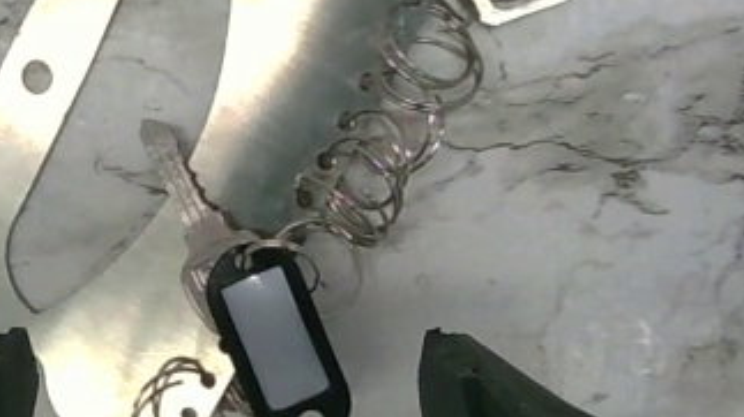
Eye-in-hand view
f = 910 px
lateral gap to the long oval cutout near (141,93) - left: 21 mm
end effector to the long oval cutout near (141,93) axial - 83 mm
